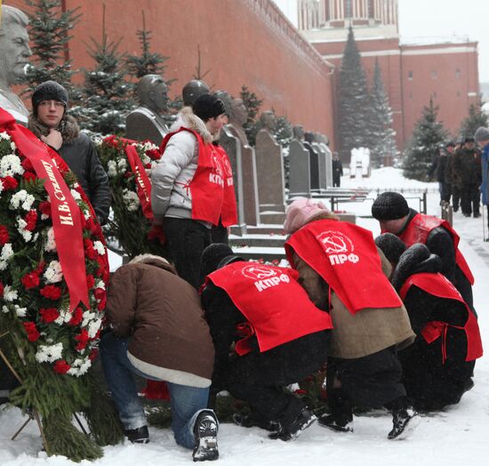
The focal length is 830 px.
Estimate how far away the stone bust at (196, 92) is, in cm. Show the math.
Endpoints: (182, 105), (207, 86)
Actual size ≈ 31.7 cm
Size in the image = √((207 - 182)² + (105 - 86)²) = 31 px
Depth = focal length · actual size / size in the image = 830 · 31.7 / 31 = 848.7 cm
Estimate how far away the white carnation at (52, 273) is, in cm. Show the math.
Endpoints: (52, 260), (52, 283)
Actual size ≈ 9.3 cm
Size in the image = 283 - 260 = 23 px
Depth = focal length · actual size / size in the image = 830 · 9.3 / 23 = 335.6 cm
